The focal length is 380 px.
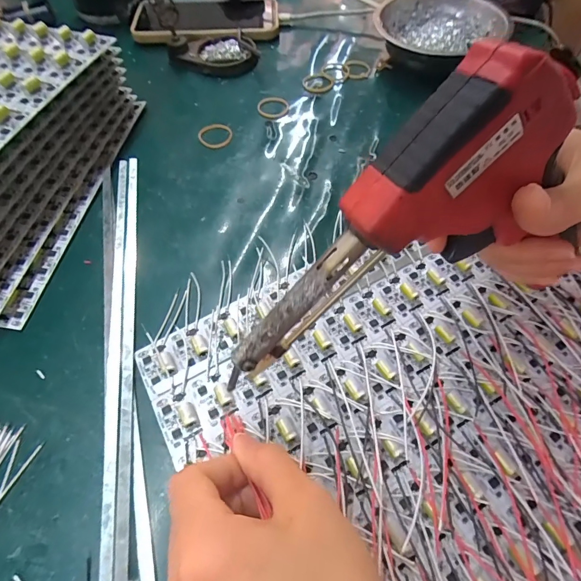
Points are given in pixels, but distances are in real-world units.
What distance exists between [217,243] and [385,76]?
26.3cm

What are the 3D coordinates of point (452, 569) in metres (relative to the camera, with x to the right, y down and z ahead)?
(0.076, 0.132, 0.178)

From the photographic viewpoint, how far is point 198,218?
0.973 ft

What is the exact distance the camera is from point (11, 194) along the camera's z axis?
0.860 ft

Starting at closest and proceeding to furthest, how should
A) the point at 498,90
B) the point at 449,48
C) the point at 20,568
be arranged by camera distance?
the point at 498,90
the point at 20,568
the point at 449,48

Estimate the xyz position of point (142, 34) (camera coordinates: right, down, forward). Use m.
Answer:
(-0.169, -0.292, 0.430)

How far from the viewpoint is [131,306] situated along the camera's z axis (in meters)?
0.255

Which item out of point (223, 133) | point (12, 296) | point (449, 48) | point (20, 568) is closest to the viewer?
point (20, 568)

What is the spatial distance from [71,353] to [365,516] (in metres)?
0.199

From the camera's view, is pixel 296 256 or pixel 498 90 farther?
pixel 296 256

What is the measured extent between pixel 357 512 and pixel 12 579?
0.561 feet

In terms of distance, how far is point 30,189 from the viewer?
10.92 inches

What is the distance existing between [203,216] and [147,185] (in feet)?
0.208

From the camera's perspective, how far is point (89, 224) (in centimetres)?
29.4

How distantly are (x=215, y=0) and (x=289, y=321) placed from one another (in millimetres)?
515

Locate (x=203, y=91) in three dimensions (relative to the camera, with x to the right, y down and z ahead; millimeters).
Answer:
(-91, -208, 394)

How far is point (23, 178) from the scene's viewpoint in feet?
0.883

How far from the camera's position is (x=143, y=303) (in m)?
0.257

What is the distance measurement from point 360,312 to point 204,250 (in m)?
0.123

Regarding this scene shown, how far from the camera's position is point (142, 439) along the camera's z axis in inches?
8.37

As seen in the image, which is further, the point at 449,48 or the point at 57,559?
the point at 449,48

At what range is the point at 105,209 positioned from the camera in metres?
0.298

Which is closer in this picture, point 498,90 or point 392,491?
point 498,90
